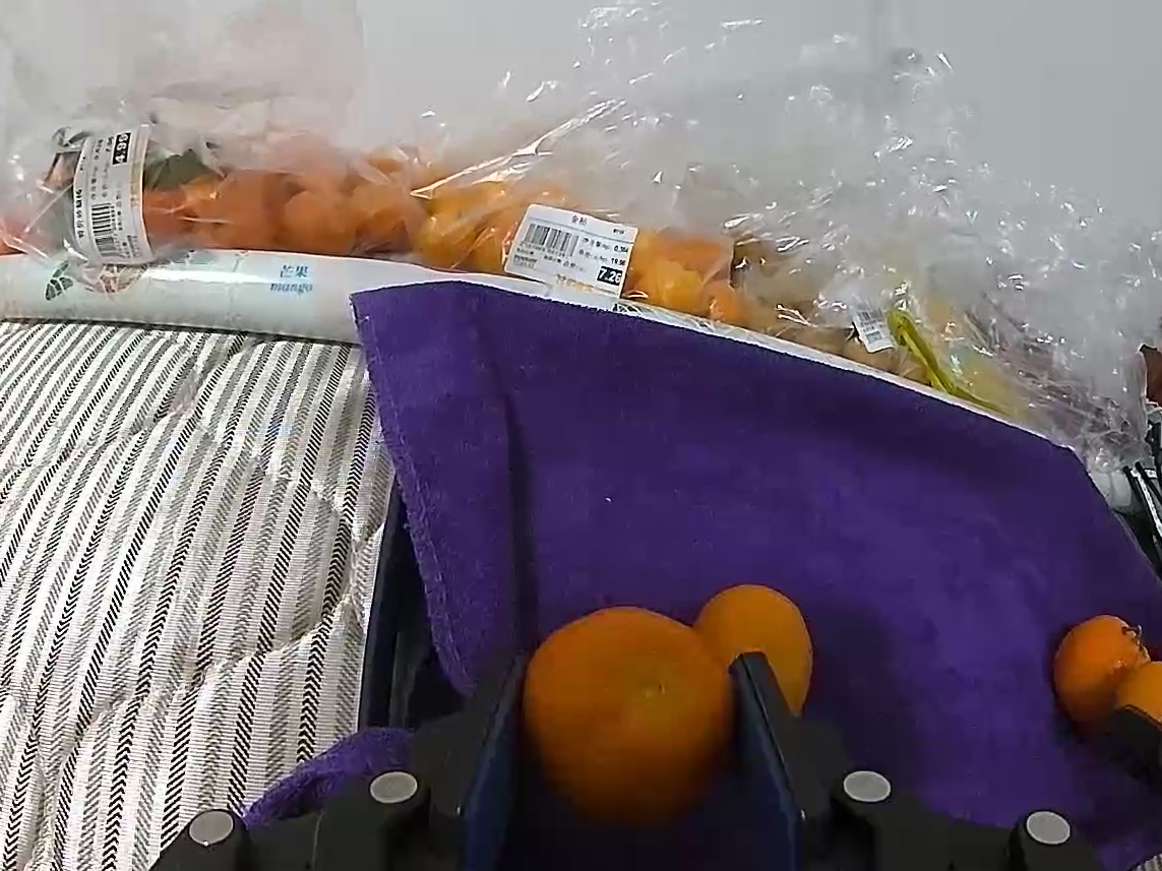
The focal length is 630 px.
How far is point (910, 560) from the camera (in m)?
0.23
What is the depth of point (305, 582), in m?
0.15
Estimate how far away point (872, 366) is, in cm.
28.8
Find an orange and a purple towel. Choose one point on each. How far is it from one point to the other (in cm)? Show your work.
Orange: at (629, 709), depth ≈ 10.1 cm
Purple towel: at (578, 457), depth ≈ 20.6 cm
Difference across the image ≈ 5.3 cm
Depth difference = 20.6 - 10.1 = 10.5 cm
Straight-line distance = √(difference across the image² + depth difference²) = √(5.3² + 10.5²) = 11.8 cm
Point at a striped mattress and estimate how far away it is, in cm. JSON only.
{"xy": [99, 549], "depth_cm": 13.2}
